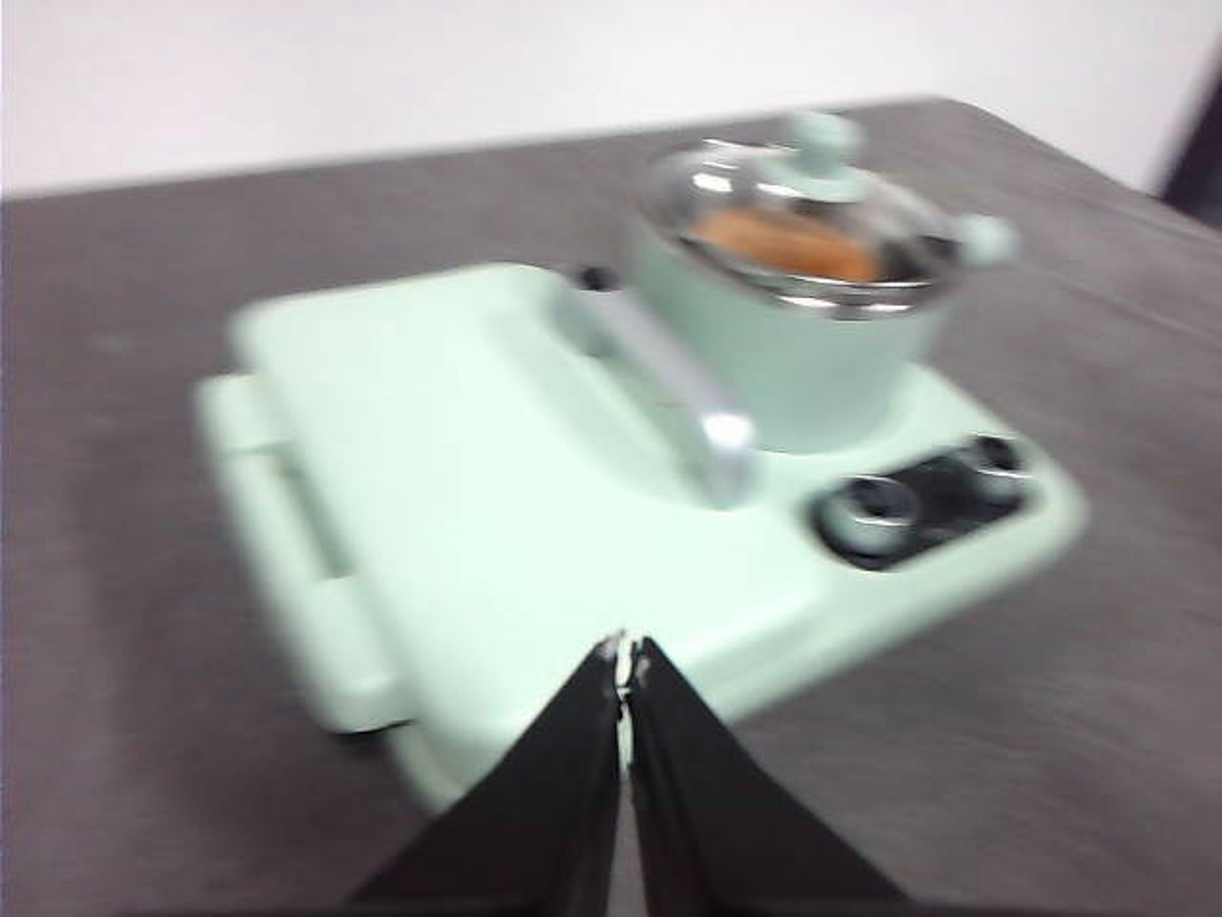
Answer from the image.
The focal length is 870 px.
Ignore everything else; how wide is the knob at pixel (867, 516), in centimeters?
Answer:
Around 4.0 centimeters, I'd say.
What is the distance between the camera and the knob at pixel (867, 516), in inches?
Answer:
Its depth is about 14.8 inches.
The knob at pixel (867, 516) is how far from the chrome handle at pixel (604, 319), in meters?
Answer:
roughly 0.142 meters
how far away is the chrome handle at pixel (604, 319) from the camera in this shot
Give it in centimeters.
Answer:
About 37.6 centimeters from the camera.
